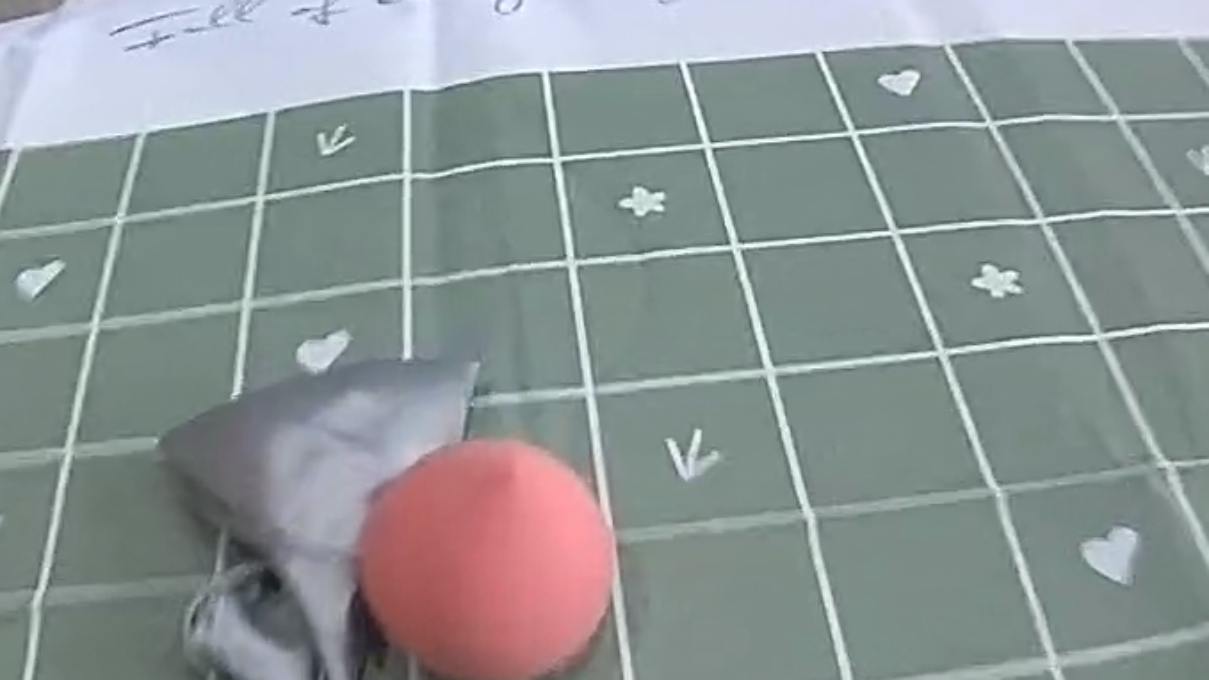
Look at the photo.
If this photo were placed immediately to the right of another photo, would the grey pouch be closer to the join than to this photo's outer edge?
yes
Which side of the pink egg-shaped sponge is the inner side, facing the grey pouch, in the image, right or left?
left
